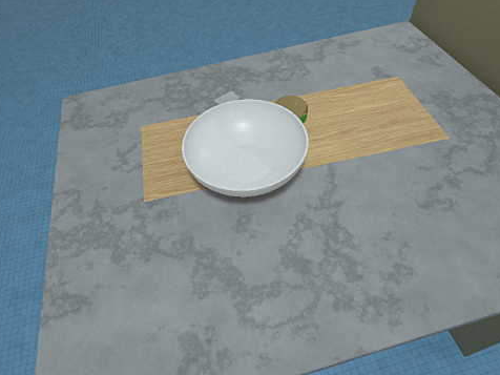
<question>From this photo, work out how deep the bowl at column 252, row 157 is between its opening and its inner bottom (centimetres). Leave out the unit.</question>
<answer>7</answer>
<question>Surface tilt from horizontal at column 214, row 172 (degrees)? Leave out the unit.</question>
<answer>27</answer>
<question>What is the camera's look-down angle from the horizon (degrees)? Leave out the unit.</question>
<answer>53</answer>
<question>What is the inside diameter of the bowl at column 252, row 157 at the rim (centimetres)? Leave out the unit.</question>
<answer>25</answer>
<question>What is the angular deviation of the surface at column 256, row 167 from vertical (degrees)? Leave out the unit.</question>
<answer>90</answer>
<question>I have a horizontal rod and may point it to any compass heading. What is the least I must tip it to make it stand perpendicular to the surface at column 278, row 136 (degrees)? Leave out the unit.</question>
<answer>56</answer>
